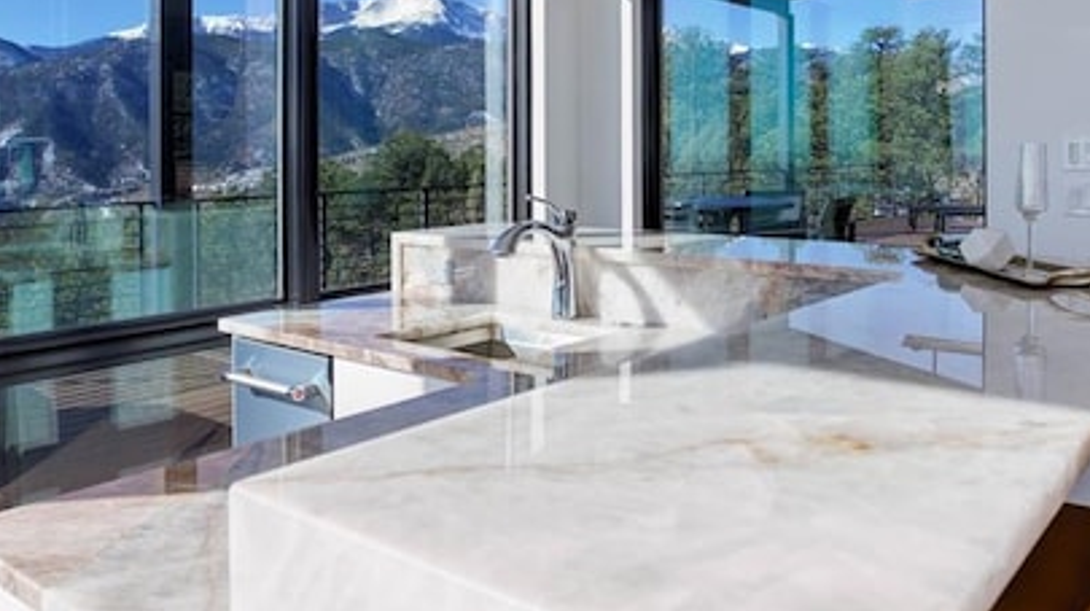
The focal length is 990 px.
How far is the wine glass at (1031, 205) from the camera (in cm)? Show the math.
Edge pixels: (1032, 142), (1031, 268)
Physical size ~ 25.5 cm
Size in the image = sqrt((1032 - 1031)**2 + (268 - 142)**2) = 126 px
Distance = focal length * physical size / size in the image = 990 * 25.5 / 126 = 200.4 cm
